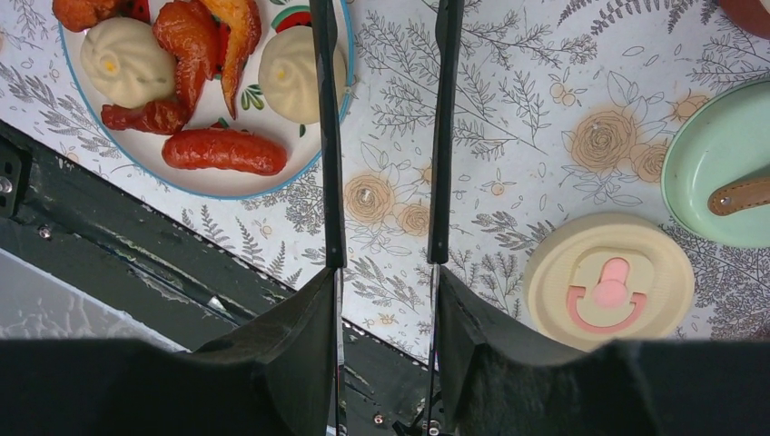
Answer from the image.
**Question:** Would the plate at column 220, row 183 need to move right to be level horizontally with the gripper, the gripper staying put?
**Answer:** Yes

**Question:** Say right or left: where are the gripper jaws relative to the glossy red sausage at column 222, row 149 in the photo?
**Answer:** right

